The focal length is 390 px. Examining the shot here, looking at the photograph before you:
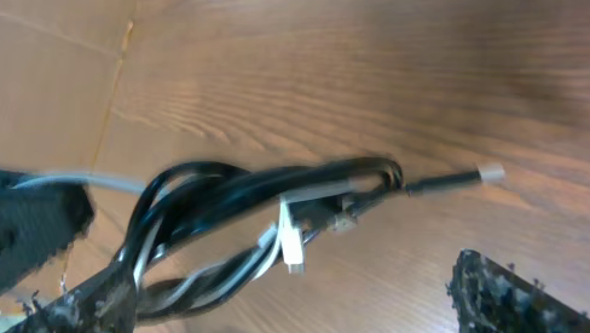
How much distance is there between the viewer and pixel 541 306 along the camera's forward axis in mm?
72

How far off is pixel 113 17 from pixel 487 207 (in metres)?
0.864

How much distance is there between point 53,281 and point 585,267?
0.975 metres

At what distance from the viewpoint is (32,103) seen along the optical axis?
2.541 feet

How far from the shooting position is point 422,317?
0.280 metres

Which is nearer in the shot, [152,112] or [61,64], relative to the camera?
[152,112]

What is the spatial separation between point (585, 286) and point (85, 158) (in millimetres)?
903

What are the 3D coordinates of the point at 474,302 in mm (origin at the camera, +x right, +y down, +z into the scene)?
(38, 28, 84)

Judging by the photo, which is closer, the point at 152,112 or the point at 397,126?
the point at 397,126

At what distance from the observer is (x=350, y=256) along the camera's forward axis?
0.334 meters

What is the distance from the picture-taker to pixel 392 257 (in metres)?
0.305

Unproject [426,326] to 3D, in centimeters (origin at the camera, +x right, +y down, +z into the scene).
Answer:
(9.1, 11.1, 27.7)

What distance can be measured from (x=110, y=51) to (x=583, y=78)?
87.5 centimetres

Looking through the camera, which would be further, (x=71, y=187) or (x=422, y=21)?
(x=422, y=21)

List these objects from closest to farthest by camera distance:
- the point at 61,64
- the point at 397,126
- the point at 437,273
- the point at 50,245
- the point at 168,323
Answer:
the point at 50,245 → the point at 437,273 → the point at 397,126 → the point at 168,323 → the point at 61,64

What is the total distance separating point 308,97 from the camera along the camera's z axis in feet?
1.331

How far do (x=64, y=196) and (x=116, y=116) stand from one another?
77.9cm

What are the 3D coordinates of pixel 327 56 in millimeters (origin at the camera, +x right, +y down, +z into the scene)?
(32, -112, 398)

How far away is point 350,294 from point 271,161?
167 mm

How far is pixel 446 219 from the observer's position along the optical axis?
280 mm

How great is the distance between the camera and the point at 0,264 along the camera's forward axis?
0.109 meters

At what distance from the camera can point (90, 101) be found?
847 mm

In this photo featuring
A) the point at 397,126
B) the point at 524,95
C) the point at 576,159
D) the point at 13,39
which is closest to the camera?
the point at 576,159
